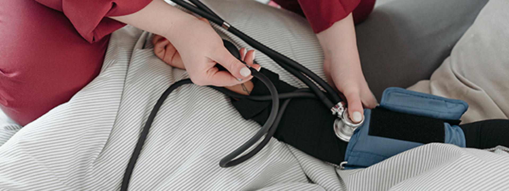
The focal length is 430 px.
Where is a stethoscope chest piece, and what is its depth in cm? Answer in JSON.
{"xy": [345, 127], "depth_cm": 63.9}
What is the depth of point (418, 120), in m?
0.633
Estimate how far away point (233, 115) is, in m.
0.674
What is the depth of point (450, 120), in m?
0.652
